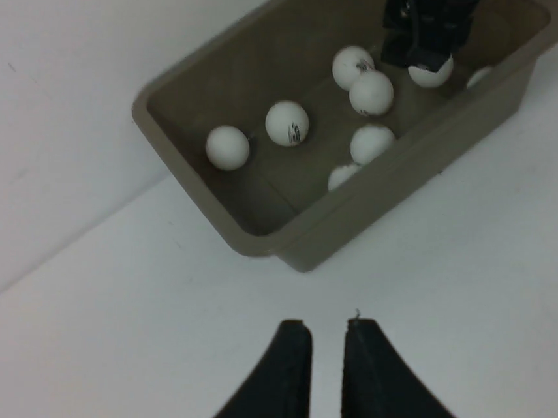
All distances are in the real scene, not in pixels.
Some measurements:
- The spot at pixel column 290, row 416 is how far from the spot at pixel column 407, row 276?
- It comes to 37.1 centimetres.
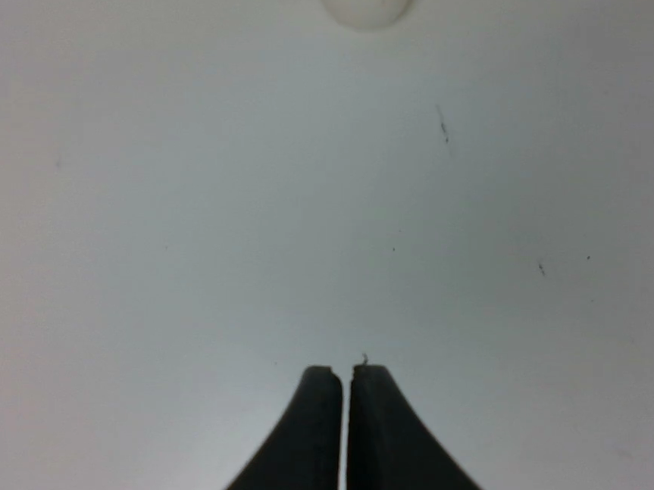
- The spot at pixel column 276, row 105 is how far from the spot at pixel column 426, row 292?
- It comes to 10.3 centimetres.
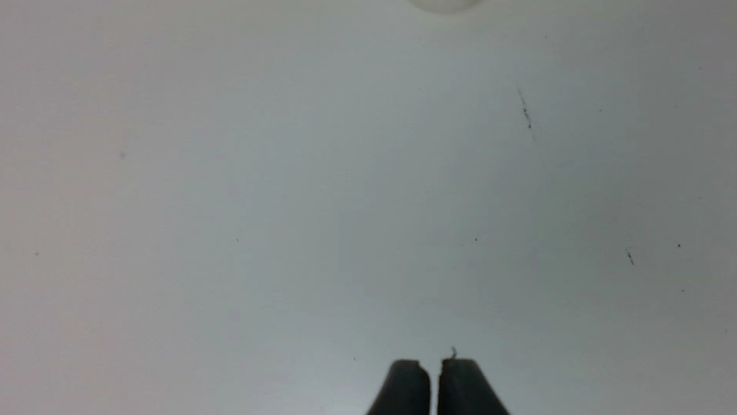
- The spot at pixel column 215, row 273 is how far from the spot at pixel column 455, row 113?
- It comes to 11.7 centimetres.
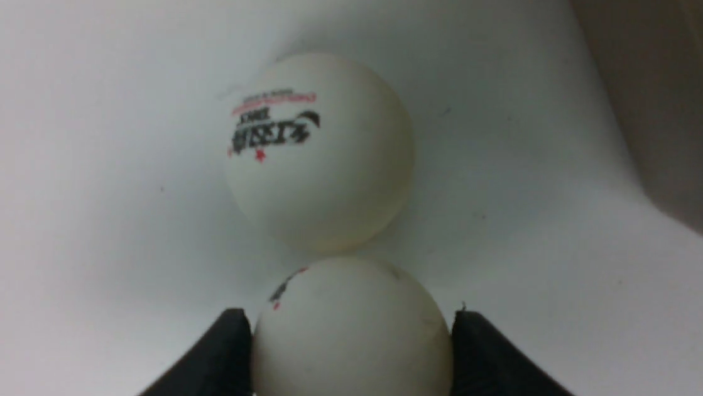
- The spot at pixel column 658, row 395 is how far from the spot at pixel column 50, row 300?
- It comes to 15.2 centimetres.
